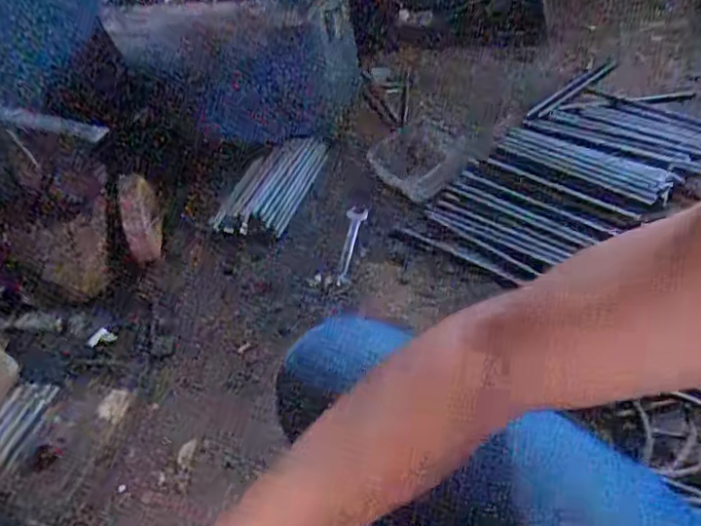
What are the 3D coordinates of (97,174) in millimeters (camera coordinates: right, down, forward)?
(-449, -157, 1136)

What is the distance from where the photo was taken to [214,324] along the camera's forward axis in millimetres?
1193

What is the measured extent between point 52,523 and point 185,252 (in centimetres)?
53.1

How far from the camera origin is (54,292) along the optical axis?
1.218 metres

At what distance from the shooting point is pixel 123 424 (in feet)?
3.171

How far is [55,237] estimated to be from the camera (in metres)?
1.183

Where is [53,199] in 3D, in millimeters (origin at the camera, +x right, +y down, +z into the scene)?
(-534, -115, 1155)

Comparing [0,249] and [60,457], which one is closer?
[60,457]

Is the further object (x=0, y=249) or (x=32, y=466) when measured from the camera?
(x=0, y=249)

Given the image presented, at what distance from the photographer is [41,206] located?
115.7 cm

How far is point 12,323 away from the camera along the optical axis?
3.937ft

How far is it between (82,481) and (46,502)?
0.161 feet

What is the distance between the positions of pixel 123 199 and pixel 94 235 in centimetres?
8.4

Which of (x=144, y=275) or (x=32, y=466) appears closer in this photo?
(x=32, y=466)

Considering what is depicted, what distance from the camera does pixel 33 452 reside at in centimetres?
91.4

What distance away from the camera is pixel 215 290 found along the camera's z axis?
118.4cm

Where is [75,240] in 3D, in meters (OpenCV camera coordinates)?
(-0.514, -0.043, 1.197)

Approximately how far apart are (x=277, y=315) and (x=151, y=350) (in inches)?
9.44

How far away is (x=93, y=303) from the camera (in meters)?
1.240

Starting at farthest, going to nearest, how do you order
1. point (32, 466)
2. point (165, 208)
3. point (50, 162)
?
point (165, 208) → point (50, 162) → point (32, 466)

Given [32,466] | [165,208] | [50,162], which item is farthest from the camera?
[165,208]

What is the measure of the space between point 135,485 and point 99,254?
0.468m

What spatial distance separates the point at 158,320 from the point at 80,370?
6.20 inches
